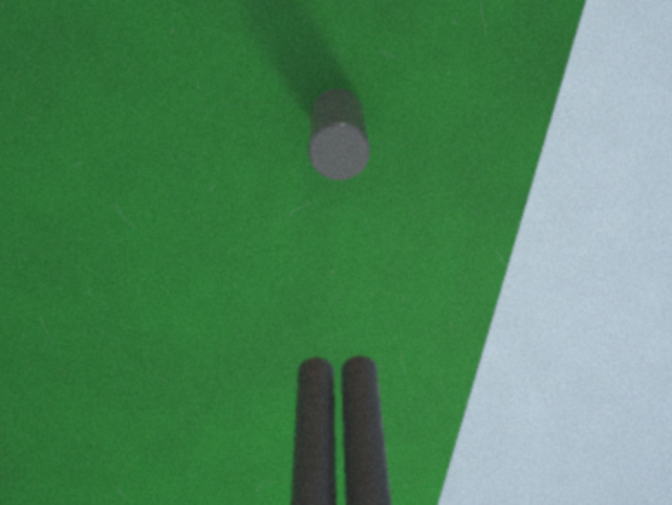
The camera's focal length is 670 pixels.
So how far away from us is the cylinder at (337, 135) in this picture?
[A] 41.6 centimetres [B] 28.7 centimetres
B

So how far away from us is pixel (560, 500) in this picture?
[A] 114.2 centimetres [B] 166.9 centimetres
B

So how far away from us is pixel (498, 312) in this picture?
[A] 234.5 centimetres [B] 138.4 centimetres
B

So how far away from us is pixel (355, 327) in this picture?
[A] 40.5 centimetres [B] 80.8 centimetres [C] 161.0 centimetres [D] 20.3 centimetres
A

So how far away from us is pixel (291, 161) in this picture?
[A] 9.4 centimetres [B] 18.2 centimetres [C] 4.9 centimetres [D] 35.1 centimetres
D

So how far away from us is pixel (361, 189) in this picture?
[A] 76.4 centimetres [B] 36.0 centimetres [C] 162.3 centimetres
B

